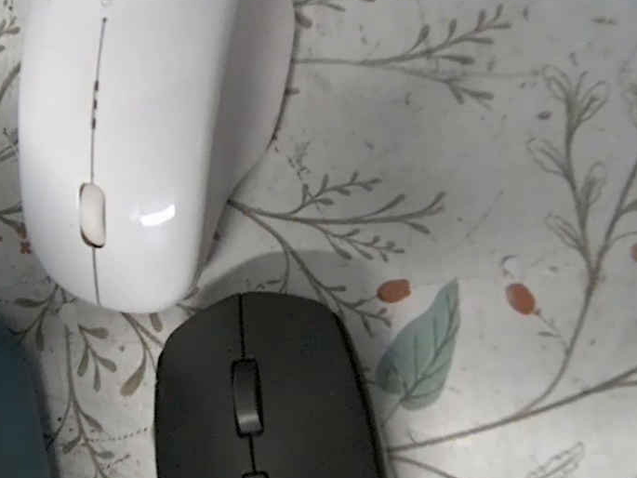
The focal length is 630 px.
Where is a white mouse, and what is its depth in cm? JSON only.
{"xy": [158, 26], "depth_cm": 14.8}
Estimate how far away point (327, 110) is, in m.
0.169
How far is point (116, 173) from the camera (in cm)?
15.5
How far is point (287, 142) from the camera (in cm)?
17.2
